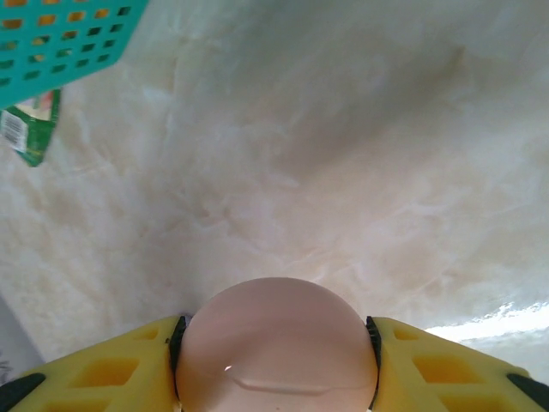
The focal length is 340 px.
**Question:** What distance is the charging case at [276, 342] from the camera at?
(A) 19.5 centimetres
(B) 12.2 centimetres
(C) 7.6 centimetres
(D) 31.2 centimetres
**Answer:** (C) 7.6 centimetres

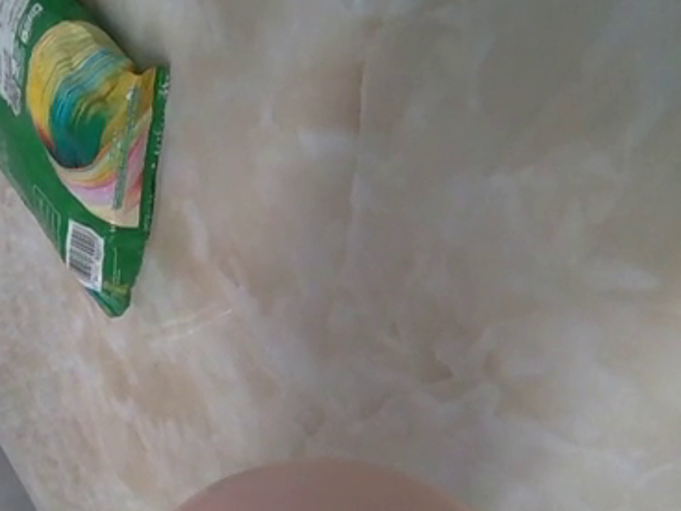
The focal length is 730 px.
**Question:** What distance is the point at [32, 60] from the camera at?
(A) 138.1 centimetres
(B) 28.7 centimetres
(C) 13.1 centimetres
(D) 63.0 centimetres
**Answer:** (B) 28.7 centimetres

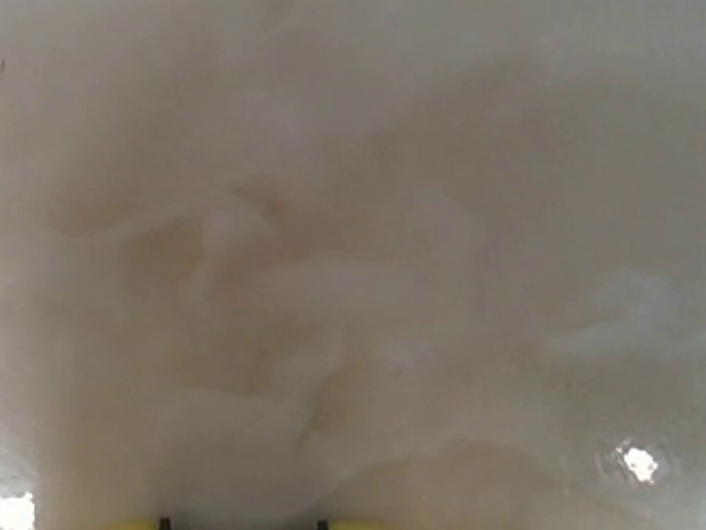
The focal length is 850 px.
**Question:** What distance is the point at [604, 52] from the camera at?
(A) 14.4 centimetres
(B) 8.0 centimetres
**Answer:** (B) 8.0 centimetres

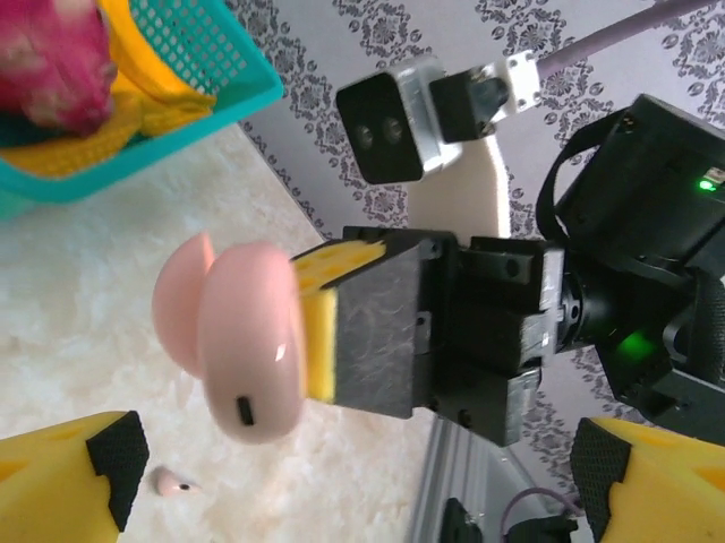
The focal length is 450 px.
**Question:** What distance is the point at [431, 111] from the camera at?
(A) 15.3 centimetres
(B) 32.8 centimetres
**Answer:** (A) 15.3 centimetres

